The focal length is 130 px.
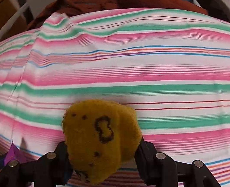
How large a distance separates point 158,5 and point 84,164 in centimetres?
31.4

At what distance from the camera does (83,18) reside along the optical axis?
0.879 feet

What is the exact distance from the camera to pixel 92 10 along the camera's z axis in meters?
0.497

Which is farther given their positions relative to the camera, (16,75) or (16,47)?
(16,47)

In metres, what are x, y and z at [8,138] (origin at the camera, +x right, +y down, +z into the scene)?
(-0.184, 0.078, 0.166)

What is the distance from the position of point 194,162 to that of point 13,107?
0.270 meters

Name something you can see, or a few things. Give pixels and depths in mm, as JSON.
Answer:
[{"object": "yellow plush toy", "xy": [101, 138], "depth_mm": 71}]

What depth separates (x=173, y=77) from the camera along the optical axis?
0.556 feet

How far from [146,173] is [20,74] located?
0.287 meters

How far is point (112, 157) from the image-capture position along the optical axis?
0.070 m

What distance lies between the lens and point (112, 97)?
0.173m

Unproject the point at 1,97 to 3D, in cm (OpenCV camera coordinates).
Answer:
(-25.0, 0.8, 21.5)

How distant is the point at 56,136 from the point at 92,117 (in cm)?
11.6

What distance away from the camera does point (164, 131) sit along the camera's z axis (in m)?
0.142

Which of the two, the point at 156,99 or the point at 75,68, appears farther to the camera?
the point at 75,68

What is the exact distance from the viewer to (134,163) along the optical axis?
0.132 meters

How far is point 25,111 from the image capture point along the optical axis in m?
0.180
